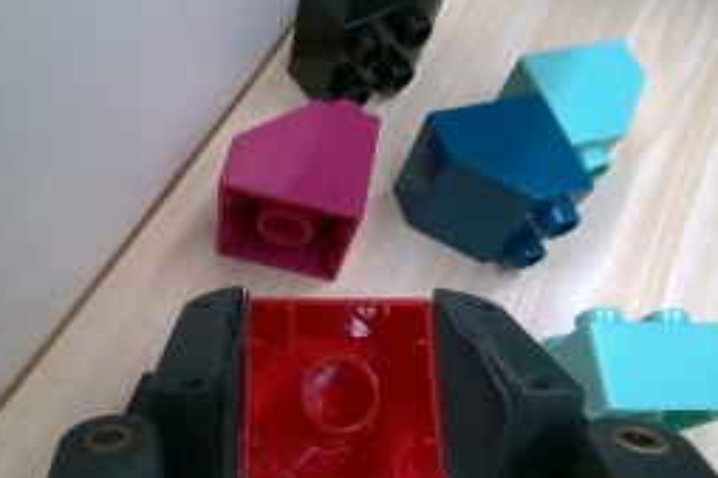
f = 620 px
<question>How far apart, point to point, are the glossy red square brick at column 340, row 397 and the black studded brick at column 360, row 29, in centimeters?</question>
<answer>10.6</answer>
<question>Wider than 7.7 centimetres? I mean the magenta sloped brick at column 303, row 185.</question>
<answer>Nope.</answer>
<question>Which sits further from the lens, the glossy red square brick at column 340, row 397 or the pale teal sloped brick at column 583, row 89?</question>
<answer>pale teal sloped brick</answer>
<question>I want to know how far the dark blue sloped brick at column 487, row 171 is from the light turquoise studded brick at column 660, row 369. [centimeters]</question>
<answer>5.6</answer>
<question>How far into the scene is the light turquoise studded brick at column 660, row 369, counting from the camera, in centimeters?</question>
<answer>12.4</answer>
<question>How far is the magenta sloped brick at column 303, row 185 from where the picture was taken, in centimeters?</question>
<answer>13.2</answer>
